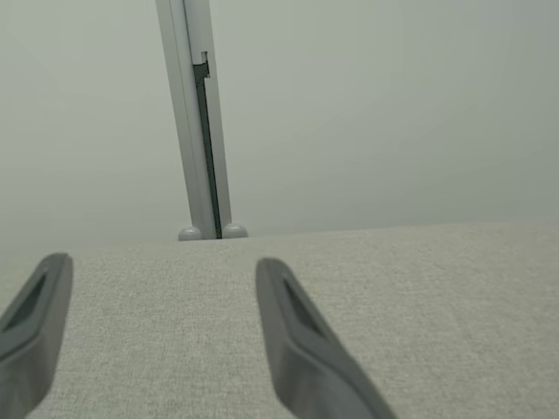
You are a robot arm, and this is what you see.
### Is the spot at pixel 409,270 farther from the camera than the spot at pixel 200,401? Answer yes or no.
Yes.

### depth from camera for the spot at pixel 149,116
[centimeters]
65.4

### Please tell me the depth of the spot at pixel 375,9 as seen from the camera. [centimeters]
61.6

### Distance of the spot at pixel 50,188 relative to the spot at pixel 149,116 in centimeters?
20.4

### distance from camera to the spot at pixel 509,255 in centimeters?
38.5

